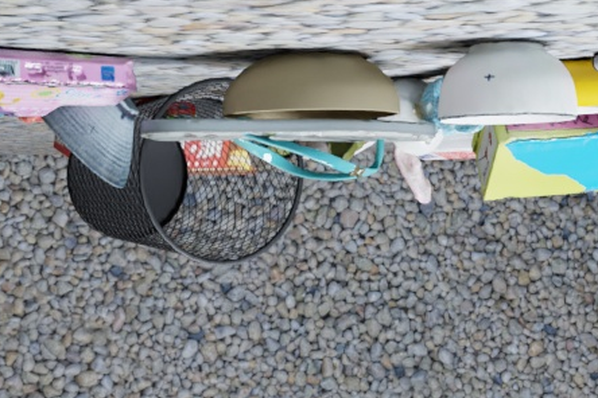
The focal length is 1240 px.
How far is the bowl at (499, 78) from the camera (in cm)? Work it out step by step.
Edge pixels: (436, 106), (578, 99)
Real span across the view ~ 11.5 cm
Span in pixels = sqrt((578 - 436)**2 + (106 - 99)**2) = 142 px
Depth = focal length * real span / span in pixels = 1240 * 11.5 / 142 = 100.4 cm
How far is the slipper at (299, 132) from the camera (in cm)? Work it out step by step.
Edge pixels: (141, 137), (434, 137)
Real span across the view ~ 25.2 cm
Span in pixels = 434 - 141 = 293 px
Depth = focal length * real span / span in pixels = 1240 * 25.2 / 293 = 106.6 cm
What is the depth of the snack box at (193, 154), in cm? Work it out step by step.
Edge pixels: (57, 152), (249, 154)
Real span across the view ~ 23.8 cm
Span in pixels = sqrt((249 - 57)**2 + (154 - 152)**2) = 192 px
Depth = focal length * real span / span in pixels = 1240 * 23.8 / 192 = 153.7 cm
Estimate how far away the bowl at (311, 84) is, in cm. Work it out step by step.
Edge pixels: (225, 93), (398, 95)
Real span across the view ~ 14.8 cm
Span in pixels = sqrt((398 - 225)**2 + (95 - 93)**2) = 173 px
Depth = focal length * real span / span in pixels = 1240 * 14.8 / 173 = 106.1 cm
